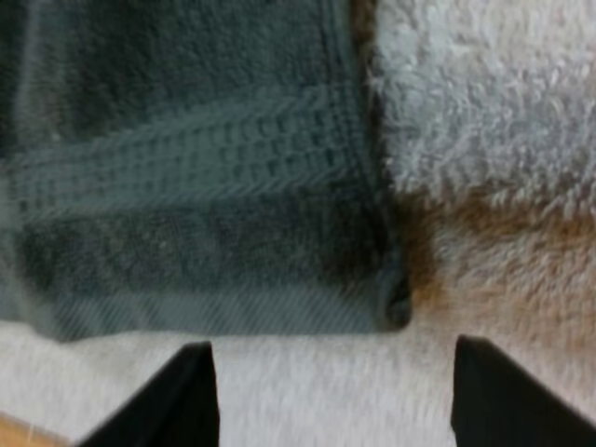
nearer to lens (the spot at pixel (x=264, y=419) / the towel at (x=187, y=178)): the towel at (x=187, y=178)
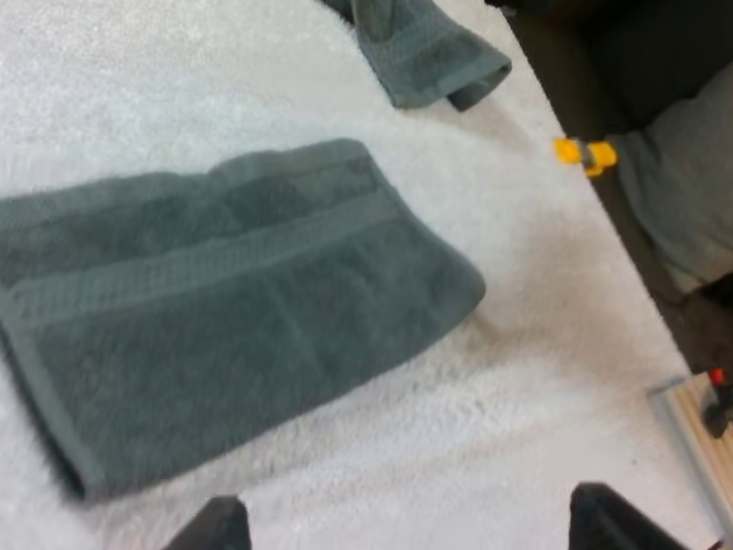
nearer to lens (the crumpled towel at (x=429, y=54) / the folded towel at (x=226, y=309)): the folded towel
